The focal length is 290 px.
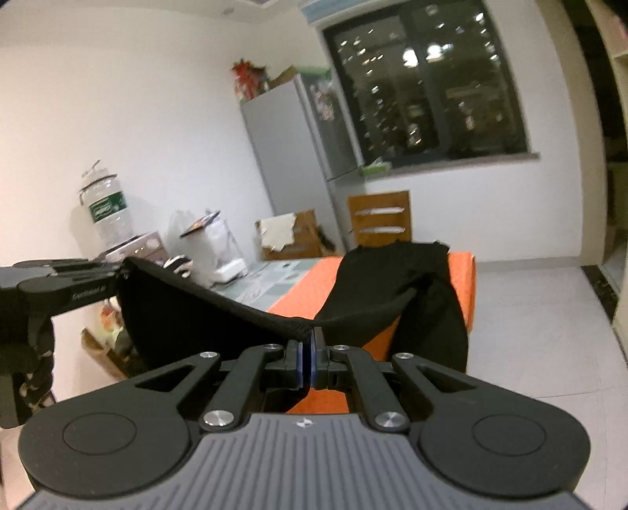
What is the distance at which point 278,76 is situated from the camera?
209.2 cm

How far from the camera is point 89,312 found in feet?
3.376

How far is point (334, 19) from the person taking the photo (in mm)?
1807

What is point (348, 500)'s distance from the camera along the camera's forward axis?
0.035 m

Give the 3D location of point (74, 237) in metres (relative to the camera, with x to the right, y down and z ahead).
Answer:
(-1.023, -0.117, 1.003)

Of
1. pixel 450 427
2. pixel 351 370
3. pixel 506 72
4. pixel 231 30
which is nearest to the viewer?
pixel 450 427

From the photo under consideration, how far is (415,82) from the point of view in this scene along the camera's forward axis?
1856 millimetres

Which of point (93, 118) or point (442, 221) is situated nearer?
point (93, 118)

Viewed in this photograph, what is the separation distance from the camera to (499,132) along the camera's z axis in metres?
1.679

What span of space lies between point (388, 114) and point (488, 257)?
4.670 feet

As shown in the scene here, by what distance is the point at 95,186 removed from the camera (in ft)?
3.150

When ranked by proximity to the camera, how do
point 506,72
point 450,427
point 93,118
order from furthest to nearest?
point 506,72 > point 93,118 > point 450,427

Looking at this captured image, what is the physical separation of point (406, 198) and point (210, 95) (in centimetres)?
142.8

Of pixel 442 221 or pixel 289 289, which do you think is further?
pixel 442 221

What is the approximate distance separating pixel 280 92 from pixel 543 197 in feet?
6.790

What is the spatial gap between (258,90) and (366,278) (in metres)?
1.751

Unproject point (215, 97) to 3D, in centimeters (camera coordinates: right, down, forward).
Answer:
(-61.3, -112.7, 169.9)

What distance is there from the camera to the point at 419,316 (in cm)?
64.4

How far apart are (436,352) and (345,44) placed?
2454 mm

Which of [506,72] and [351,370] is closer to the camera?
[351,370]

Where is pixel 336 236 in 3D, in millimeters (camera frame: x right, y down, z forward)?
(211, -189, 2028)

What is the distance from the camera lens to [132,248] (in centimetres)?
105.3

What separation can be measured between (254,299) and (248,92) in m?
1.607
